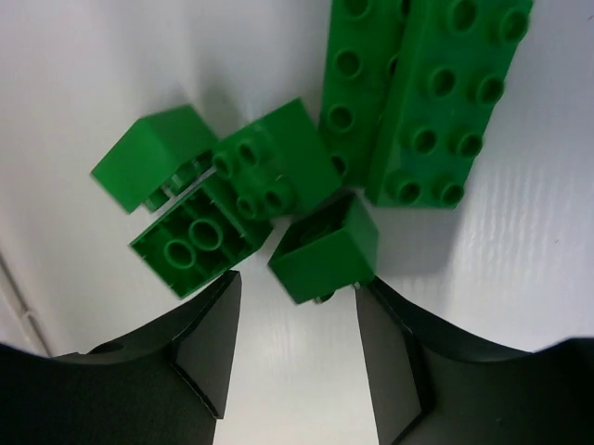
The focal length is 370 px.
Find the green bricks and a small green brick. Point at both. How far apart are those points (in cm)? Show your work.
Green bricks: at (408, 93), depth ≈ 10.0 cm
Small green brick: at (325, 243), depth ≈ 11.8 cm
Difference across the image ≈ 4.7 cm
Depth difference = 11.8 - 10.0 = 1.8 cm
Distance = √(difference across the image² + depth difference²) = √(4.7² + 1.8²) = 5.0 cm
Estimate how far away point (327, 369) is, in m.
0.179
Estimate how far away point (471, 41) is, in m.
0.095
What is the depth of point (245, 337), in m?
0.183
